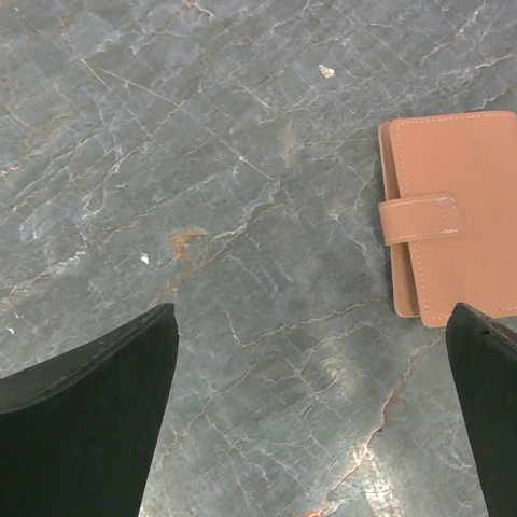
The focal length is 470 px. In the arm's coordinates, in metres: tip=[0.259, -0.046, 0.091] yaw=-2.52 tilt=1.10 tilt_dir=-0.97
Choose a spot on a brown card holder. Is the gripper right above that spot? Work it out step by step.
Brown card holder: at (457, 209)
Where the gripper would land: (305, 329)
Error right in the image: about 0.074 m
Error up in the image: about 0.057 m
Image right, in the arm's axes = (cos(yaw), sin(yaw)) = (cos(-2.52), sin(-2.52)) = (-0.813, -0.582)
Image up, in the arm's axes = (-sin(yaw), cos(yaw)) = (0.582, -0.813)
Move = error right * image right + error up * image up = 0.074 * (-0.813, -0.582) + 0.057 * (0.582, -0.813) = (-0.027, -0.089) m
New position = tip + move = (0.259, -0.046) + (-0.027, -0.089) = (0.232, -0.135) m
Length of the move = sqrt((-0.027)^2 + (-0.089)^2) = 0.093 m
Lined up (within 0.02 m)? 0.093 >= 0.02, so no
